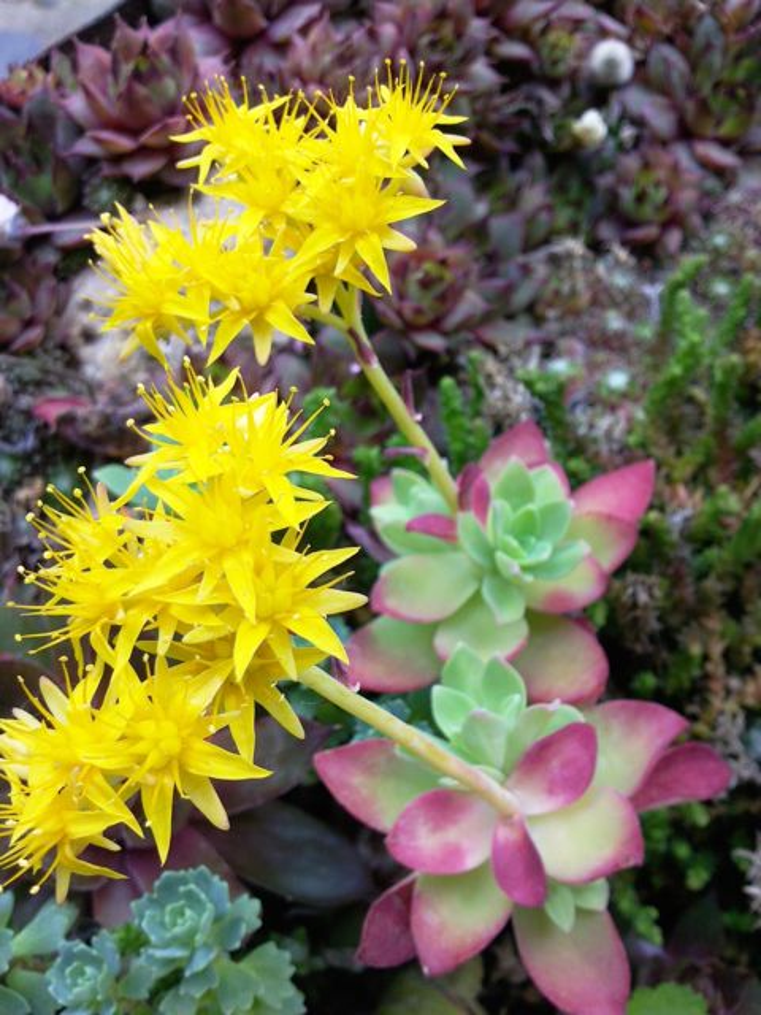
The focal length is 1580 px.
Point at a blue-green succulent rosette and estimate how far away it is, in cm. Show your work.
Pixel: (498, 568)
Opposite edges: (349, 657), (653, 479)
Apparent size = sqrt((653 - 349)^2 + (657 - 479)^2) = 352 px
Physical size: about 5.5 cm
Distance = focal length * physical size / apparent size = 1580 * 5.5 / 352 = 24.7 cm
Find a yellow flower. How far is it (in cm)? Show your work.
Pixel: (232, 443)
Opposite edges: (143, 398), (349, 478)
Apparent size = sqrt((349 - 143)^2 + (478 - 398)^2) = 221 px
Physical size: about 2.6 cm
Distance = focal length * physical size / apparent size = 1580 * 2.6 / 221 = 18.6 cm
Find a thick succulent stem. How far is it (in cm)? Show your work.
Pixel: (411, 739)
Opposite edges: (305, 671), (516, 809)
Apparent size = sqrt((516 - 305)^2 + (809 - 671)^2) = 252 px
Physical size: about 3.1 cm
Distance = focal length * physical size / apparent size = 1580 * 3.1 / 252 = 19.4 cm
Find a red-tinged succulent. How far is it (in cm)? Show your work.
Pixel: (520, 846)
Opposite edges: (368, 912), (701, 744)
Apparent size = sqrt((701 - 368)^2 + (912 - 744)^2) = 373 px
Physical size: about 5.3 cm
Distance = focal length * physical size / apparent size = 1580 * 5.3 / 373 = 22.5 cm
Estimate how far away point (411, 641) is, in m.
0.25
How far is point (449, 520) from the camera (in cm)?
24.8
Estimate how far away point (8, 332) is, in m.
0.31
